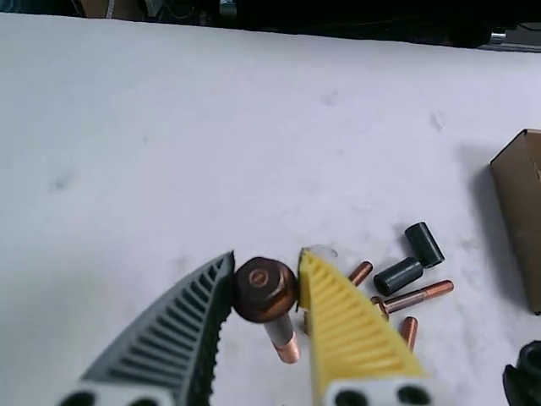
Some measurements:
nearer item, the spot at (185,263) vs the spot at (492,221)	the spot at (185,263)
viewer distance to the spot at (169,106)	36 centimeters
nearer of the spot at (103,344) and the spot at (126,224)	the spot at (103,344)
